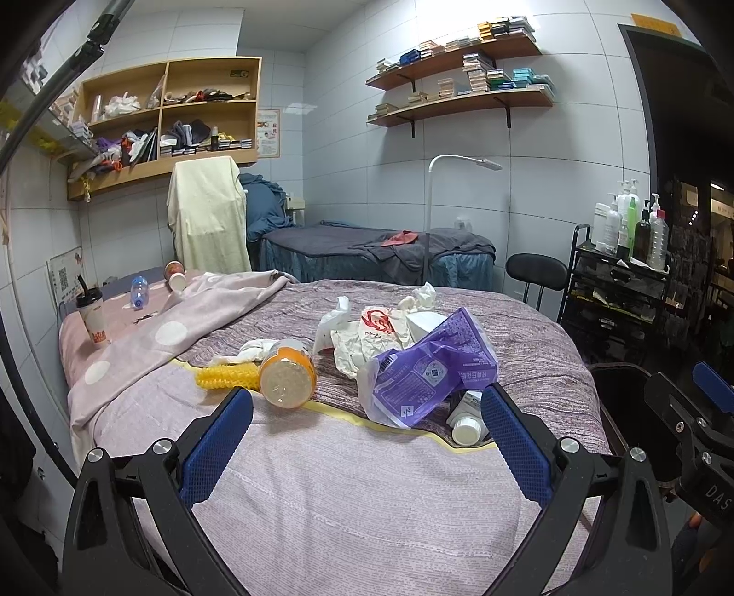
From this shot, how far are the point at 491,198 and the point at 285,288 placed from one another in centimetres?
116.3

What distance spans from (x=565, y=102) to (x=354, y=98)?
5.651 ft

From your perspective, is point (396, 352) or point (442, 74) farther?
point (442, 74)

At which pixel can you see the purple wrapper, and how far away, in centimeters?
[432,367], 25.6 centimeters

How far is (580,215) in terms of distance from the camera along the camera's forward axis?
3.183 feet

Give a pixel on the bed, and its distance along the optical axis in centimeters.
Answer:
[343,495], 18.0 centimeters

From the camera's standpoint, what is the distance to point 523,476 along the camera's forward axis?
65 mm

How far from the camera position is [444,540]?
0.132m

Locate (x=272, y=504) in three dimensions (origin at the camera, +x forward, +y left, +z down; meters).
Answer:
(0.170, 0.076, 0.162)

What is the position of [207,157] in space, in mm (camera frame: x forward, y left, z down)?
(1497, 1061, -946)

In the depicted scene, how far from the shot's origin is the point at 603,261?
1.981 feet

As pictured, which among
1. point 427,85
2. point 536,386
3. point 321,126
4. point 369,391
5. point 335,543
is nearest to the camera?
point 335,543

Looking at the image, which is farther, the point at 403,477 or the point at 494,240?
the point at 494,240

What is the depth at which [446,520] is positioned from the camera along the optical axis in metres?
0.148

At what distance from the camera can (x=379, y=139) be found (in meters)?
1.879

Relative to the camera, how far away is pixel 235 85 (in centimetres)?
153.1

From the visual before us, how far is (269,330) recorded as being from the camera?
20.93 inches

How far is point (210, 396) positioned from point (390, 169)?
1.911m

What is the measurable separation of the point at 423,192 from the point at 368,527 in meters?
1.800
